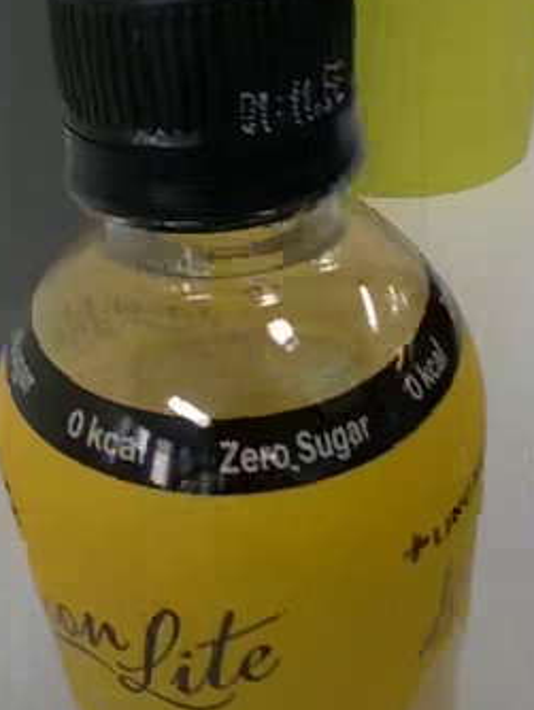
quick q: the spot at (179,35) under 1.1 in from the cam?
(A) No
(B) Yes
(A)
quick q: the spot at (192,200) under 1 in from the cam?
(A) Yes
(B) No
(B)
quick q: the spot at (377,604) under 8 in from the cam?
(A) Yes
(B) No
(A)
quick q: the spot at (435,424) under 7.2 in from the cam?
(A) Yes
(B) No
(A)
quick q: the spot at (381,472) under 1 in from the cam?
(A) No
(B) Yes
(A)
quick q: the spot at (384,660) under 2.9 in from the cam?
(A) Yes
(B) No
(B)
